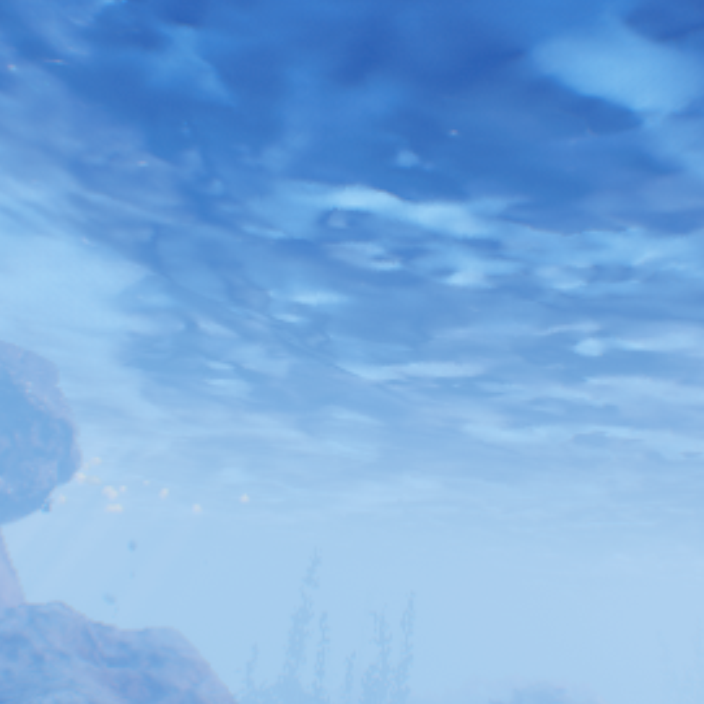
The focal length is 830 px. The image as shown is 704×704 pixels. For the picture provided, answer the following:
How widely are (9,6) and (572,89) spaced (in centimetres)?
722

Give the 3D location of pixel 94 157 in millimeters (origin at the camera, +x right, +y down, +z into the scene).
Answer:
(-4247, -3221, 13843)

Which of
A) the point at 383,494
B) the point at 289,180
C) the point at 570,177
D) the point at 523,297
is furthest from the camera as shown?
the point at 383,494

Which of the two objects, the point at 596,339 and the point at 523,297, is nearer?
the point at 523,297

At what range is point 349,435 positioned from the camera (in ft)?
104

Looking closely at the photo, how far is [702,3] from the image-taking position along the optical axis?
918 cm

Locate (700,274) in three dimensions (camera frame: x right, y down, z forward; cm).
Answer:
(648, -145, 1544)

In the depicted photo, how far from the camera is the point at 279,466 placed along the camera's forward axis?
39.8 metres

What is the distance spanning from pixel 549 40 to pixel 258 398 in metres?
19.5

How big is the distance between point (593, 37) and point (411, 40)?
2.16 metres

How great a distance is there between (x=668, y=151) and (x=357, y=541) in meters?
62.1

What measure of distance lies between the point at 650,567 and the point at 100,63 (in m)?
63.7

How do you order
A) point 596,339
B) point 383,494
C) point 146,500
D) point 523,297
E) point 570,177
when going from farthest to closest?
point 146,500 → point 383,494 → point 596,339 → point 523,297 → point 570,177

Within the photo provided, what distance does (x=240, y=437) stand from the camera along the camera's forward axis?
3436 cm

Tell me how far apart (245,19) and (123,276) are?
379 inches

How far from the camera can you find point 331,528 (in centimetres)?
6332

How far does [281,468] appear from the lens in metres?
40.4

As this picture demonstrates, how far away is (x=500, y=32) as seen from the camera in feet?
32.7

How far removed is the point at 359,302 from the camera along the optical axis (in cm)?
1868

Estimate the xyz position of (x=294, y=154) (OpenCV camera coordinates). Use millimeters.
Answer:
(-888, -3088, 13071)

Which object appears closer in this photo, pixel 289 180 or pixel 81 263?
pixel 289 180

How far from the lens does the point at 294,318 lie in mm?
20092
